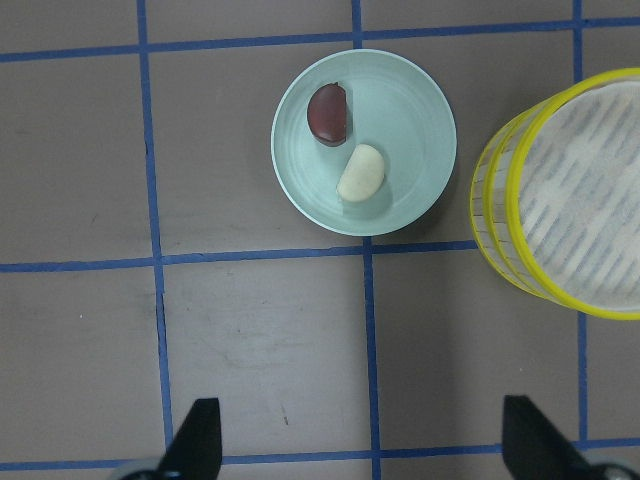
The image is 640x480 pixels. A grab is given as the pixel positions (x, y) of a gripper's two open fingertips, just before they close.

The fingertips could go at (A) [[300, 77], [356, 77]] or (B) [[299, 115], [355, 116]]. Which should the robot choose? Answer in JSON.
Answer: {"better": "B", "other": "slips"}

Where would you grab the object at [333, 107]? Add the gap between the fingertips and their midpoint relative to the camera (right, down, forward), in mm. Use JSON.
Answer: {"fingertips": [[299, 118], [355, 118]], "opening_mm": 61, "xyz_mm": [3, -133, 507]}

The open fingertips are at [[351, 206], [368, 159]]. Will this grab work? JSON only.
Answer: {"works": false, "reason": "finger_hits_object"}

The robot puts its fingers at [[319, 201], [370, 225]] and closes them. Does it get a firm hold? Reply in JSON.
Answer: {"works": false, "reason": "slips"}

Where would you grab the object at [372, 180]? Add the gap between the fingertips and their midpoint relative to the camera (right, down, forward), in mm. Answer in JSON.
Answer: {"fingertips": [[336, 166], [387, 190]], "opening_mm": 63, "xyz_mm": [42, -68, 512]}

